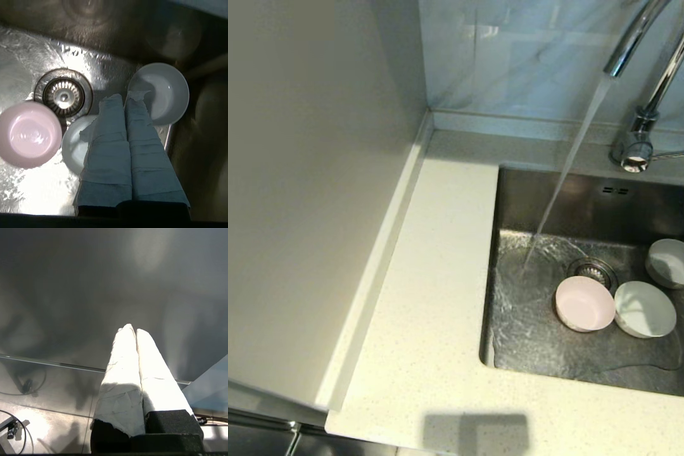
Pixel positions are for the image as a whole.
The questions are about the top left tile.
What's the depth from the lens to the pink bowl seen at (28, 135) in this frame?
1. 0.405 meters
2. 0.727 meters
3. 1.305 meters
1
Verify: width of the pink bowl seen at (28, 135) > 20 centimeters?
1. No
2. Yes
1
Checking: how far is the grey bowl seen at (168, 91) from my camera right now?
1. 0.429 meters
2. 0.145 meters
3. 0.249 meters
1
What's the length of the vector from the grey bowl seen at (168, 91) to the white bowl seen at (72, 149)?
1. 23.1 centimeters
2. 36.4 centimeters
1
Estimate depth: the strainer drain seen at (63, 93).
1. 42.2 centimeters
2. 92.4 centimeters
1
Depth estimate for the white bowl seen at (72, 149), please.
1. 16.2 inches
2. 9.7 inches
1
